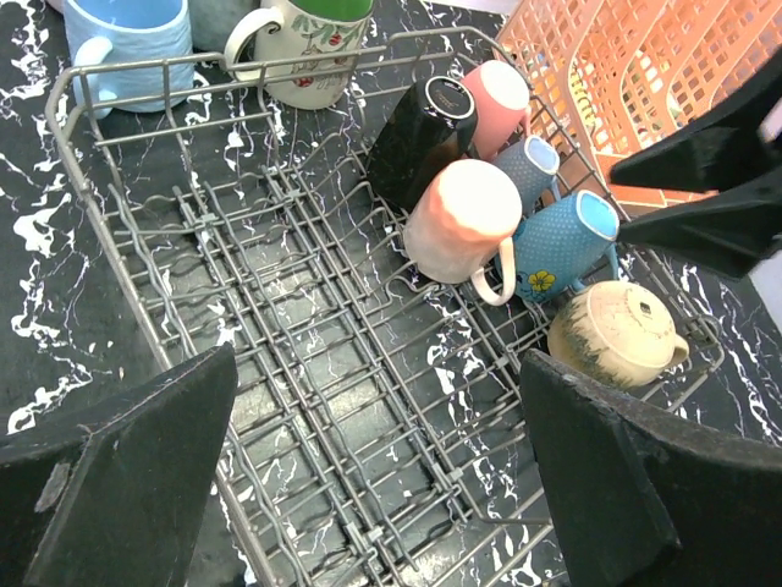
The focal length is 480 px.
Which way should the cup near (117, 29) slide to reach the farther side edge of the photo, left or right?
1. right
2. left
1
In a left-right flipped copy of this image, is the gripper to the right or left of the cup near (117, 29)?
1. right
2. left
2
